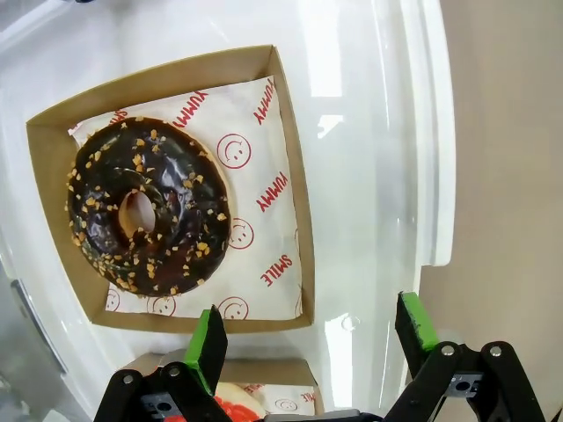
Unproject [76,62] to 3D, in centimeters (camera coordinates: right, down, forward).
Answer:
(-12.2, -9.1, 14.7)

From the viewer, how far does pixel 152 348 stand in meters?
0.21

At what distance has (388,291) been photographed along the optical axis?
174mm

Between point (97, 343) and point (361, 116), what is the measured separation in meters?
0.26

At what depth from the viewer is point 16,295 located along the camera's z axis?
199 mm

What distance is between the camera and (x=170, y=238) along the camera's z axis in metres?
0.14

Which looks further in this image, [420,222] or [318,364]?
[318,364]

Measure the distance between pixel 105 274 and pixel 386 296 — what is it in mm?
158

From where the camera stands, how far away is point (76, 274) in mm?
164

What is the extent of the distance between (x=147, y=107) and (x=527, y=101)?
0.708ft

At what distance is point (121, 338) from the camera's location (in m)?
0.21

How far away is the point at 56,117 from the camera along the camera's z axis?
139mm

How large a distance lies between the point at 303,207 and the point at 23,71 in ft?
0.68

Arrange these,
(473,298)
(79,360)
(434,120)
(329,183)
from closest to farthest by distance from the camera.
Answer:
1. (434,120)
2. (329,183)
3. (473,298)
4. (79,360)

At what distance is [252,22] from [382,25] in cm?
6.2

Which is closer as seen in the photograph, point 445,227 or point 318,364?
point 445,227

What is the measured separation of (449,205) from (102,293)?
8.11 inches

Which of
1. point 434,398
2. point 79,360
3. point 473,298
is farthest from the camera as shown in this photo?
point 79,360

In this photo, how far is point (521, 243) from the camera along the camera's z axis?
0.17 meters

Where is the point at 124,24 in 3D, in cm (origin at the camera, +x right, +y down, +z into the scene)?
(-8.6, -10.5, 13.8)

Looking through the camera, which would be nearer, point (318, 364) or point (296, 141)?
point (296, 141)

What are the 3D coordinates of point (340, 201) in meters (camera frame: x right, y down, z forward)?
(0.030, -0.007, 0.160)

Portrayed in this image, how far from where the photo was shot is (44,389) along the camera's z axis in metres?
0.21
